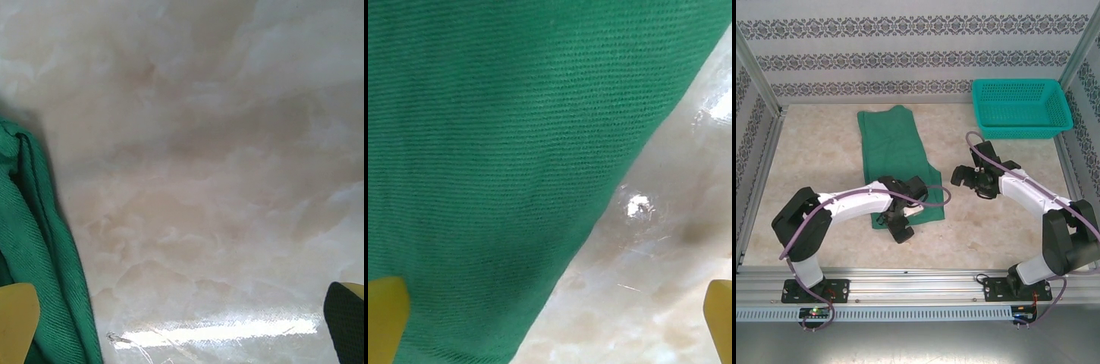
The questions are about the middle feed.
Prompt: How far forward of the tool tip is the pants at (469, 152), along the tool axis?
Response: 0.016 m along the approach axis.

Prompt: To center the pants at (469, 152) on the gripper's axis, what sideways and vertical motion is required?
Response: About 0.027 m left and 0.041 m up.

